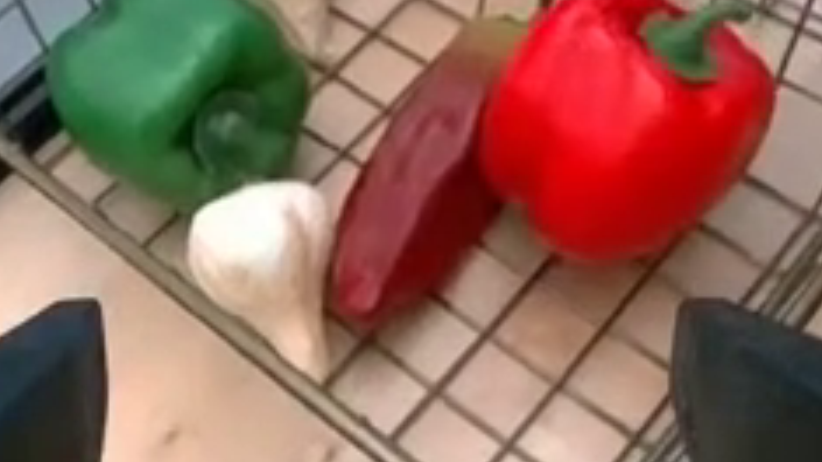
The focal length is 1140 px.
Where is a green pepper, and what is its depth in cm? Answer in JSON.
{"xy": [180, 75], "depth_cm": 35.5}
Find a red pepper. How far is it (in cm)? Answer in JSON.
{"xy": [631, 110], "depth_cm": 32.1}
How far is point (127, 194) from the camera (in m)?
0.41
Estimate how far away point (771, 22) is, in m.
0.42
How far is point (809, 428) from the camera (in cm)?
8.3
